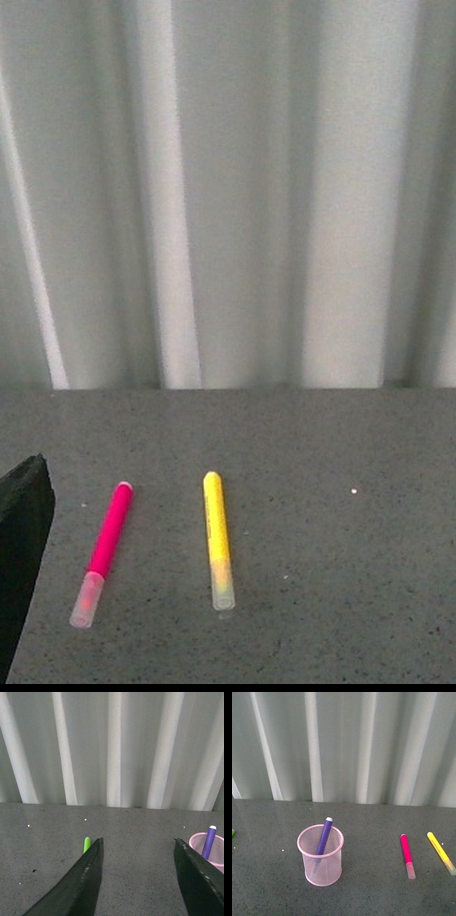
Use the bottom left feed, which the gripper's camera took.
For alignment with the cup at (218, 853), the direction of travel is right.
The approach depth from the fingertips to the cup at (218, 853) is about 0.220 m.
